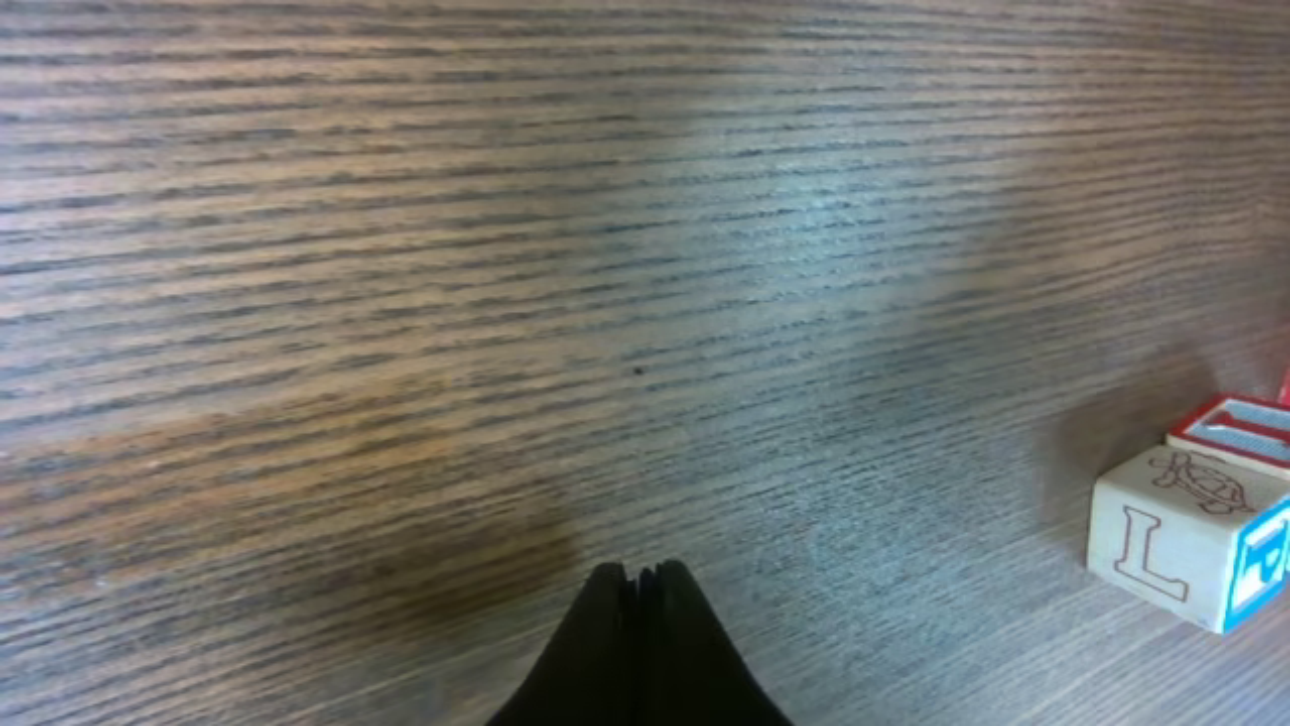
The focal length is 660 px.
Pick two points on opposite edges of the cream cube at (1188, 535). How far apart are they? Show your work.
True size: about 4.0 cm
Endpoints: (1166, 607), (1214, 457)
Size in pixels = sqrt((1214 - 1166)^2 + (607 - 457)^2) = 157 px
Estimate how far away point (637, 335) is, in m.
0.100
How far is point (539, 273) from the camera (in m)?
0.091
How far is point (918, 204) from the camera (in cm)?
11.9
